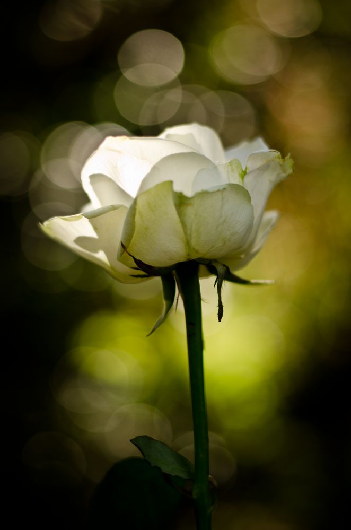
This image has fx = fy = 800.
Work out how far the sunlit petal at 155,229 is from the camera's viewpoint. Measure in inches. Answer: 9.5 inches.
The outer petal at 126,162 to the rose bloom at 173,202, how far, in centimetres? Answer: 3.1 centimetres.
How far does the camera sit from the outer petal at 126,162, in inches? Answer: 10.3 inches.
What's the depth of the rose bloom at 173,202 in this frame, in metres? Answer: 0.240 metres.
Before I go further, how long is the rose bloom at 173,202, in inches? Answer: 3.1 inches.
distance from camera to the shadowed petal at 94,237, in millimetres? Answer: 259 millimetres.
